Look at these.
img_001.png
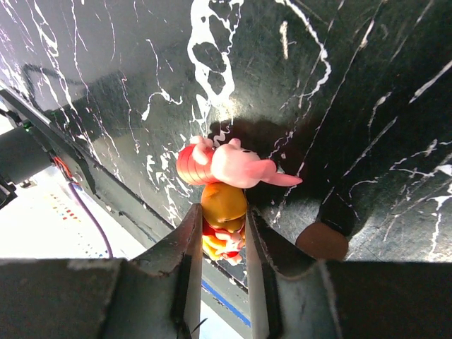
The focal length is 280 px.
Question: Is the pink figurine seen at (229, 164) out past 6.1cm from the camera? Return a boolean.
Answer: true

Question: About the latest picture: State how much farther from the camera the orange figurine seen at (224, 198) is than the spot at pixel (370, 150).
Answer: 4.3cm

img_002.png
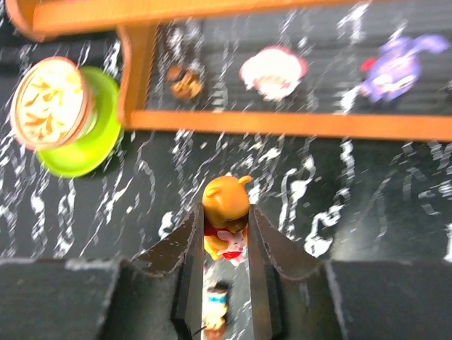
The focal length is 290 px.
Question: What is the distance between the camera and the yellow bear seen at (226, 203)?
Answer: 13.5cm

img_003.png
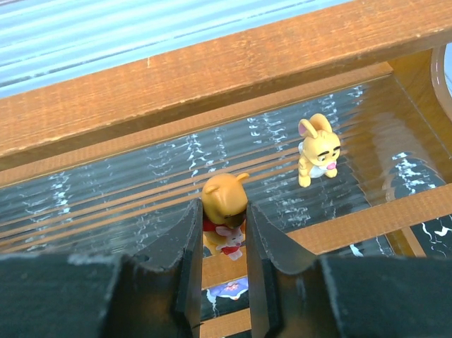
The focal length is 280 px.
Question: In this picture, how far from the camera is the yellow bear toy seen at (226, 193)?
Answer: 13.5cm

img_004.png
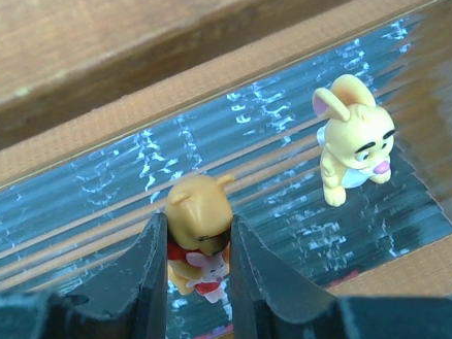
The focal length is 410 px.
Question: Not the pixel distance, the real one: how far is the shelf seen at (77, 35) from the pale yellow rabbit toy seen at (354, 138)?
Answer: 11.3cm

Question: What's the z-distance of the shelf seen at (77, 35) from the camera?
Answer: 4.6cm

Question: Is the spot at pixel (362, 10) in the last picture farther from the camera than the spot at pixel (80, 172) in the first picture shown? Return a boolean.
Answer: false

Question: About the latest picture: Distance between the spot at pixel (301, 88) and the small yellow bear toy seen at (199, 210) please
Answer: 26.9cm

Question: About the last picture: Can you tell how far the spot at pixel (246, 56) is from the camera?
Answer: 21.8cm

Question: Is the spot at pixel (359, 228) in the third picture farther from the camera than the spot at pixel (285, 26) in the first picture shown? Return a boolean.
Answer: true

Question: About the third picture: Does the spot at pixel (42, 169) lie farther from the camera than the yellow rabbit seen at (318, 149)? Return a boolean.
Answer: true

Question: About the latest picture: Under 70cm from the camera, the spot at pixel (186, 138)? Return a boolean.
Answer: true

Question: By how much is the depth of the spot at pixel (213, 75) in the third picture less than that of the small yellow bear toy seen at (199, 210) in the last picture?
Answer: 5.2cm

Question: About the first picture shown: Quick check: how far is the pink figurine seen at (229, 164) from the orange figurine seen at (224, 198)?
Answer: 2.4cm

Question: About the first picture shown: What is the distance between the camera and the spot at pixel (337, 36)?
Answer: 7.6cm

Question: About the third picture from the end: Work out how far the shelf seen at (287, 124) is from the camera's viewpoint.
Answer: 28.9cm

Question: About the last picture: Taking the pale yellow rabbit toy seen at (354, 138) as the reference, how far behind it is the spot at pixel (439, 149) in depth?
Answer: 15.8cm

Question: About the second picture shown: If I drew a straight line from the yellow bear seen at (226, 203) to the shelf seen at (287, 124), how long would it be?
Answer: 17.7cm

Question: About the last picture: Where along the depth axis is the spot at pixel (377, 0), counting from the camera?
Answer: 22.1cm

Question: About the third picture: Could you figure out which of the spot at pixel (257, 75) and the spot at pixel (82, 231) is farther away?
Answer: the spot at pixel (82, 231)

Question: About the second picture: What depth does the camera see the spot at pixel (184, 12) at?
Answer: 18.6cm

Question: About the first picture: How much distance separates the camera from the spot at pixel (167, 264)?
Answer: 7.0cm

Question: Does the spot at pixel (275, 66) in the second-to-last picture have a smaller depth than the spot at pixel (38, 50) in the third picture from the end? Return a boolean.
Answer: true

